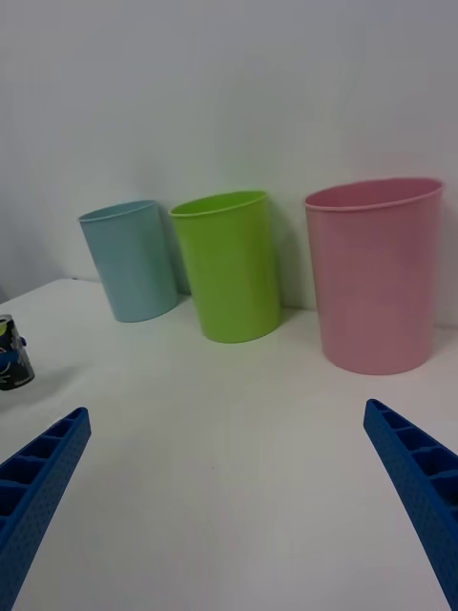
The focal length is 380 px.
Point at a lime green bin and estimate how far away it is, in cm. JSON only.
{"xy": [228, 253], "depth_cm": 54.3}
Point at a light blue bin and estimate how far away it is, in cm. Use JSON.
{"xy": [131, 255], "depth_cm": 70.5}
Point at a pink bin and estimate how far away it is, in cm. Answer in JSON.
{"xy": [374, 262], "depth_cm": 40.6}
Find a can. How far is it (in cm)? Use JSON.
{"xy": [14, 366], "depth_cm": 61.2}
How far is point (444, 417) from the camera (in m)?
0.402
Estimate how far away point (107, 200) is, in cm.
84.6
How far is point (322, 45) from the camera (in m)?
0.447
